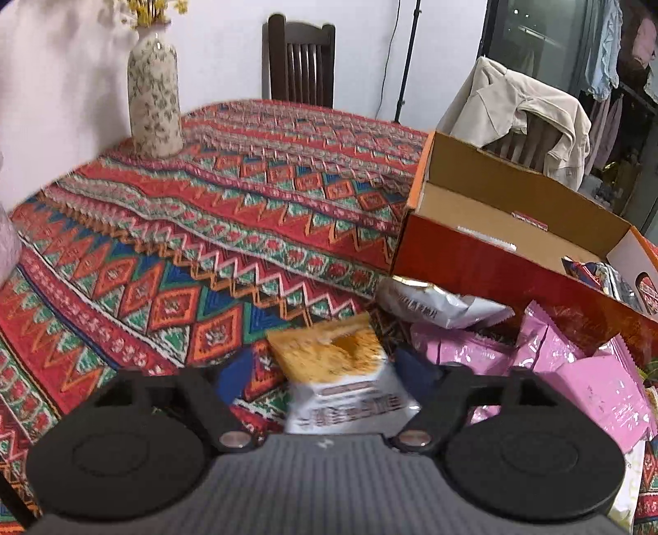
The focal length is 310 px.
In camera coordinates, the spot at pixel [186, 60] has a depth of 0.439 metres.
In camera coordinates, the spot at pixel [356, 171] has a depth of 0.360 metres.
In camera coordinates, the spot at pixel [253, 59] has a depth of 0.611 metres.
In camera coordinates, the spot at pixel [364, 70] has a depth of 1.217 metres.
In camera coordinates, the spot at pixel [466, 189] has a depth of 0.349 metres.
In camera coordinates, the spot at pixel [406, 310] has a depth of 0.166 metres.
